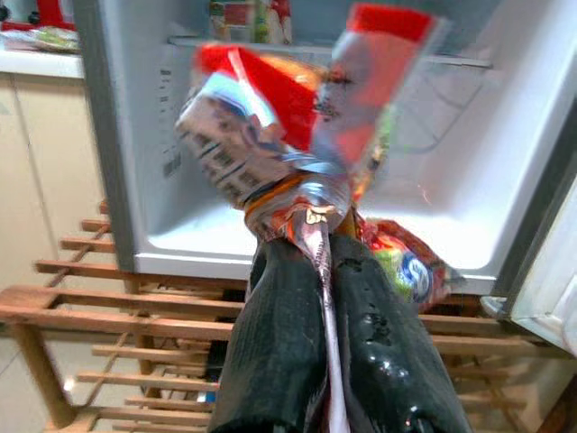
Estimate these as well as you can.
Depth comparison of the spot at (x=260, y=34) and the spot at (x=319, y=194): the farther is the spot at (x=260, y=34).
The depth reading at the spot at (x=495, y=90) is 377 millimeters.
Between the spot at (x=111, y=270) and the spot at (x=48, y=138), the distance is 557 millimeters.
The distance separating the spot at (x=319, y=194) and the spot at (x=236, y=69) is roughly 36 millimeters.
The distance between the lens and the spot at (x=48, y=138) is 779 millimeters.
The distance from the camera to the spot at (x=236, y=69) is 88 millimeters.
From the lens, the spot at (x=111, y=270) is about 387 millimeters away.
